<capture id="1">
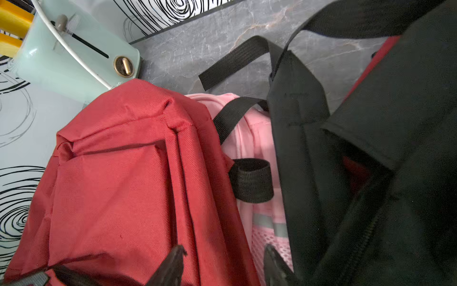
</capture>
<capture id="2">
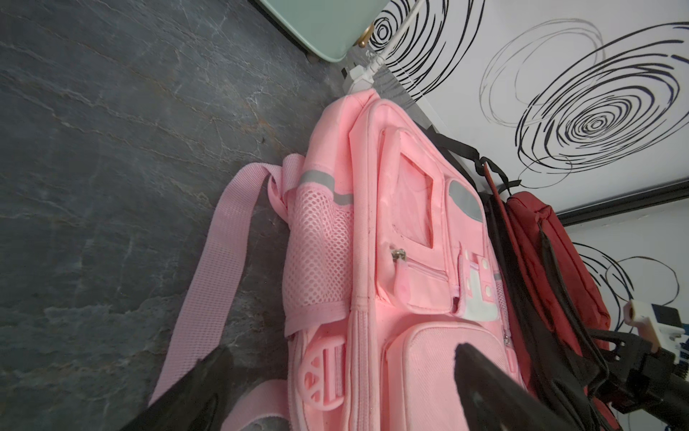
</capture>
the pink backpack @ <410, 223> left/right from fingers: right: 6.4 centimetres
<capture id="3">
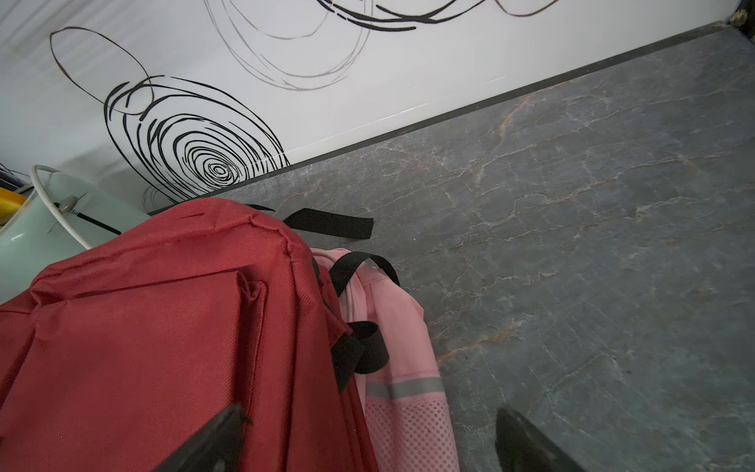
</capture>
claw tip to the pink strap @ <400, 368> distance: 11.6 centimetres
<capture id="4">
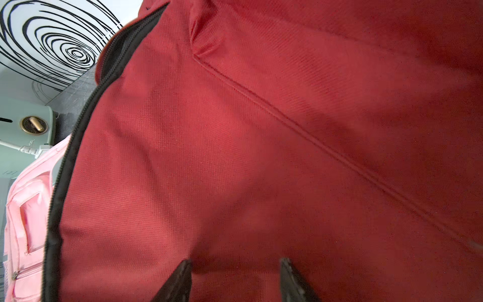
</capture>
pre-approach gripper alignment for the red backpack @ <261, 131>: right: 1.4 centimetres, up: 5.2 centimetres
